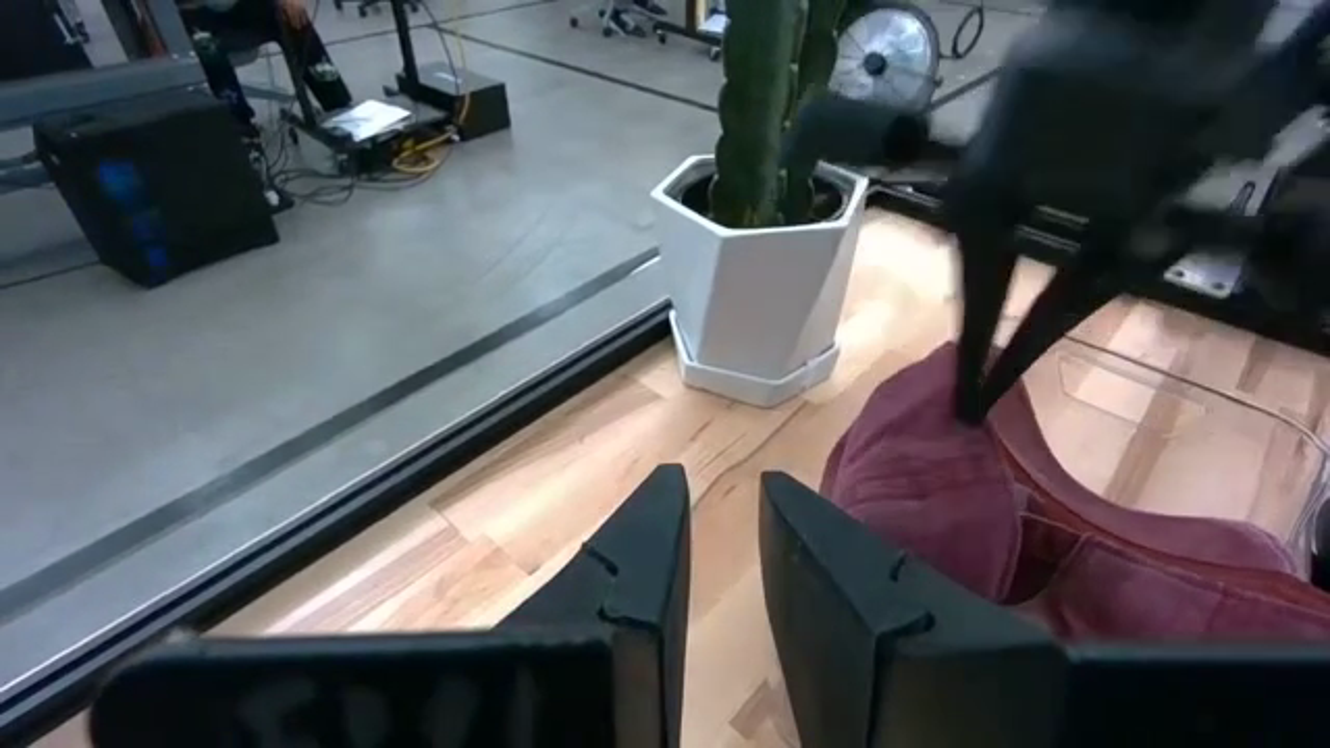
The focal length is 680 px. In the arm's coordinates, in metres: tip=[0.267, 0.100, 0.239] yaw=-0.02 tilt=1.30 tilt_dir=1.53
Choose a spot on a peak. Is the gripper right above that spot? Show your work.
Peak: pixel (911, 462)
Spot straight below the gripper: below the picture
Error right in the picture ≈ 0.097 m
Error up in the picture ≈ 0.131 m
Picture right, in the arm's axes = (cos(yaw), sin(yaw)) = (cos(-0.02), sin(-0.02)) = (1.000, -0.020)
Picture up, in the arm's axes = (-sin(yaw), cos(yaw)) = (0.020, 1.000)
Move = error right * picture right + error up * picture up = 0.097 * (1.000, -0.020) + 0.131 * (0.020, 1.000) = (0.100, 0.129) m
New position = tip + move = (0.267, 0.100) + (0.100, 0.129) = (0.367, 0.229) m
Length of the move = sqrt(0.100^2 + 0.129^2) = 0.163 m
Lined up (within 0.02 m)? 0.163 >= 0.02, so no
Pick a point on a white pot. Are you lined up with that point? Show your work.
White pot: pixel (759, 273)
Spot straight below the gripper: below the picture
Error right in the picture ≈ 0.052 m
Error up in the picture ≈ 0.305 m
Picture right, in the arm's axes = (cos(yaw), sin(yaw)) = (cos(-0.02), sin(-0.02)) = (1.000, -0.020)
Picture up, in the arm's axes = (-sin(yaw), cos(yaw)) = (0.020, 1.000)
Move = error right * picture right + error up * picture up = 0.052 * (1.000, -0.020) + 0.305 * (0.020, 1.000) = (0.058, 0.304) m
New position = tip + move = (0.267, 0.100) + (0.058, 0.304) = (0.325, 0.404) m
Length of the move = sqrt(0.058^2 + 0.304^2) = 0.309 m
Lined up (within 0.02 m)? 0.309 >= 0.02, so no
